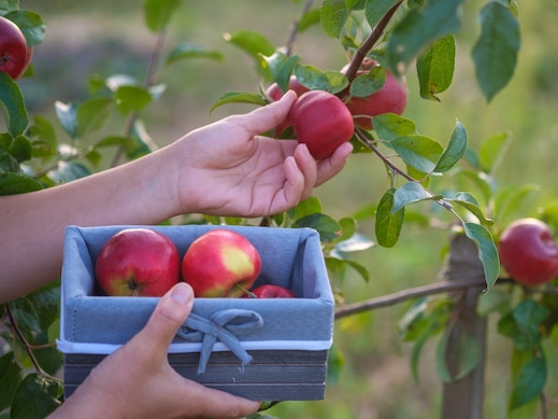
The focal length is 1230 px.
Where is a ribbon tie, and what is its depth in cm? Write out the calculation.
Location: (220, 332)
Edges: (180, 336), (263, 324)
Size in pixels = √((263 − 180)² + (336 − 324)²) = 84 px
Real size ≈ 6.9 cm
Distance = focal length × real size / size in pixels = 1230 × 6.9 / 84 = 101.0 cm
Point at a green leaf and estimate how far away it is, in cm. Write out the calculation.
Location: (496, 49)
Edges: (489, 100), (500, 3)
Size in pixels = √((500 − 489)² + (100 − 3)²) = 98 px
Real size ≈ 7.3 cm
Distance = focal length × real size / size in pixels = 1230 × 7.3 / 98 = 91.6 cm
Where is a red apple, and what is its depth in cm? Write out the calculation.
Location: (138, 264)
Edges: (95, 268), (179, 259)
Size in pixels = √((179 − 95)² + (268 − 259)²) = 84 px
Real size ≈ 7.5 cm
Distance = focal length × real size / size in pixels = 1230 × 7.5 / 84 = 109.8 cm
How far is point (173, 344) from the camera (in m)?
1.01
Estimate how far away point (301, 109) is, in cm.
124.5
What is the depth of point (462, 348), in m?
1.60
